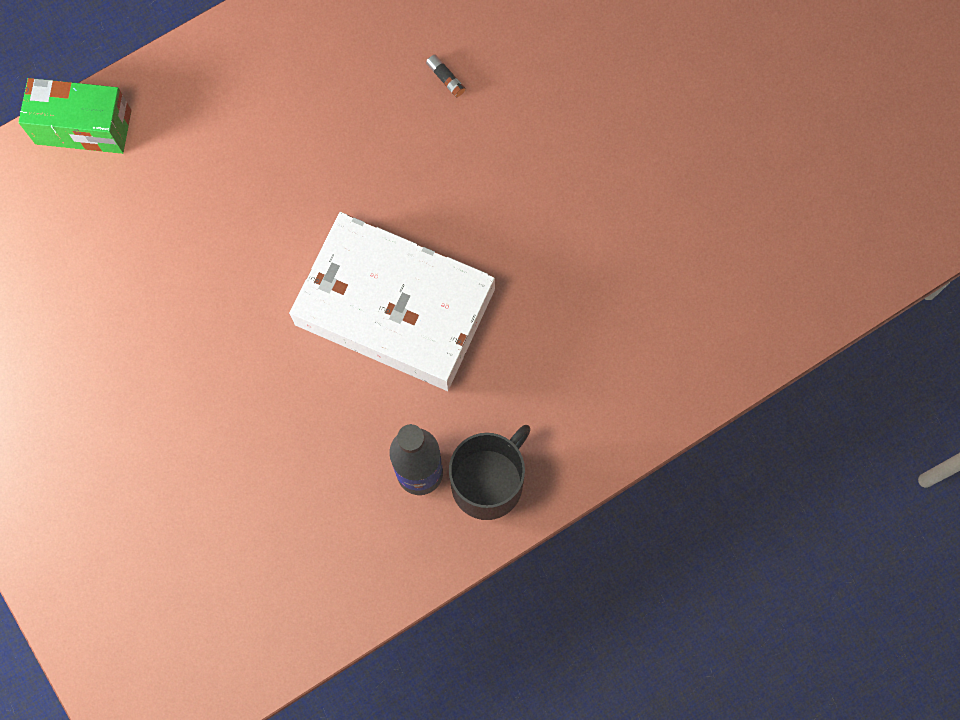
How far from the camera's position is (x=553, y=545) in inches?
105.77

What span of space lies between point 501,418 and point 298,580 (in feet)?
1.085

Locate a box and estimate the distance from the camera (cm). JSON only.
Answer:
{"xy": [75, 115], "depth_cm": 184.6}

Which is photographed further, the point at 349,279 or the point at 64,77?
the point at 64,77

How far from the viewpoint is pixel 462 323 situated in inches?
70.44

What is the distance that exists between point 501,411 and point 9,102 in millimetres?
1610

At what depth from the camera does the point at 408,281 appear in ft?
5.917

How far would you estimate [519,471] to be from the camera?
1.770 metres

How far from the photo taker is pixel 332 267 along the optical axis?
5.934 ft

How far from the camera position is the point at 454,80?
191.7 cm

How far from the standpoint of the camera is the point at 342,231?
182.1 centimetres

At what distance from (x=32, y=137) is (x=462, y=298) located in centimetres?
62.9

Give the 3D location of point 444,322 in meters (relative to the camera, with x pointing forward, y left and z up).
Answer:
(1.790, 0.045, 0.048)

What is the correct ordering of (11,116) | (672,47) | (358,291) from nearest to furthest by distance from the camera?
(358,291) → (672,47) → (11,116)

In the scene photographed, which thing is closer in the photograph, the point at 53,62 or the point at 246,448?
the point at 246,448

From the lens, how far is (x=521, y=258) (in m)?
1.872

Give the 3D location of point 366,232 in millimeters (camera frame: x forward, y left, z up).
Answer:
(1820, 147, 166)

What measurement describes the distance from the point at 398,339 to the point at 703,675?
3.827 ft
